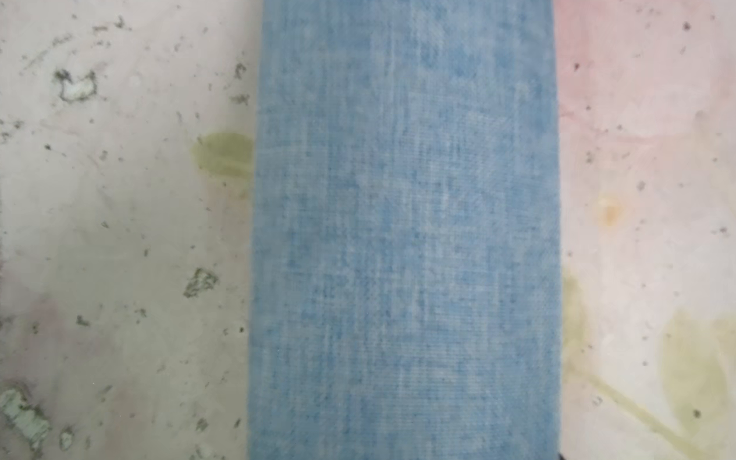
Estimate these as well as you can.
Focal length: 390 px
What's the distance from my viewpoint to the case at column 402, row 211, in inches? About 2.7in.
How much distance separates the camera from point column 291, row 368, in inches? 2.7in.
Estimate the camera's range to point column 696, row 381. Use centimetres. The depth is 9.3cm.
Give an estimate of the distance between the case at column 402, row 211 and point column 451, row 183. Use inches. Straight line: 0.4in.
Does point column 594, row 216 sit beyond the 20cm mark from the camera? no
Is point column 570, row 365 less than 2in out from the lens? no
